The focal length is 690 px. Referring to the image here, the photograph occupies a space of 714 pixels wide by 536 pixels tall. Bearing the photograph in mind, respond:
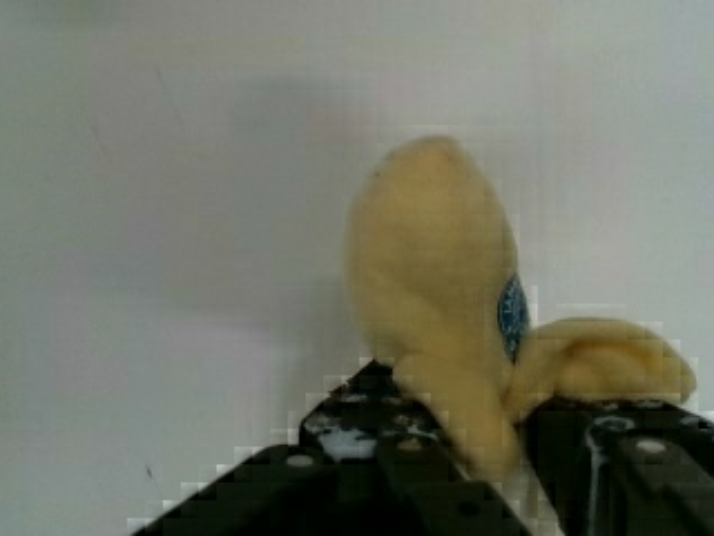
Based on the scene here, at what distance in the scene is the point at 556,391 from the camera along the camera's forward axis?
14.9 cm

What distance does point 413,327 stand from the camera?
0.536ft

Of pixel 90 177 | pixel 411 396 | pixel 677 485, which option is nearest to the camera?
pixel 677 485

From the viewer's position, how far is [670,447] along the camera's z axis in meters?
0.116

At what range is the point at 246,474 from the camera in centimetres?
10.2

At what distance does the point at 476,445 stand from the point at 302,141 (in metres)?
0.104

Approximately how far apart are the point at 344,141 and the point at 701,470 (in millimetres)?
127

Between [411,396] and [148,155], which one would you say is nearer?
[411,396]

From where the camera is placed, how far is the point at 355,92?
0.665 feet

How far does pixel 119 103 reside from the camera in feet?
0.658

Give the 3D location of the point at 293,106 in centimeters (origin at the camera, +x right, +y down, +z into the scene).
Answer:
(-1.9, -4.8, 20.1)

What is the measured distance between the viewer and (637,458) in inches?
4.55

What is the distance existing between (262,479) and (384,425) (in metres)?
0.031

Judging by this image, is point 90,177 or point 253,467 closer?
point 253,467

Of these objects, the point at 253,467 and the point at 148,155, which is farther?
the point at 148,155

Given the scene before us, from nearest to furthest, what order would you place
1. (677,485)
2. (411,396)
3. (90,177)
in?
(677,485) < (411,396) < (90,177)

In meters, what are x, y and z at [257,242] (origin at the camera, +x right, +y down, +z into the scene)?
(-0.029, -0.007, 0.200)

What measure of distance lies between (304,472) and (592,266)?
0.126m

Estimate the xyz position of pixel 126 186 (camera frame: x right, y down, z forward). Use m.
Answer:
(-0.068, -0.024, 0.200)

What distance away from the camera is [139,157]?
200 millimetres

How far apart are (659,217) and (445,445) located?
10.5cm

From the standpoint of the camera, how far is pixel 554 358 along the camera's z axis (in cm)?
15.9

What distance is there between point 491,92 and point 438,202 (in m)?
0.056
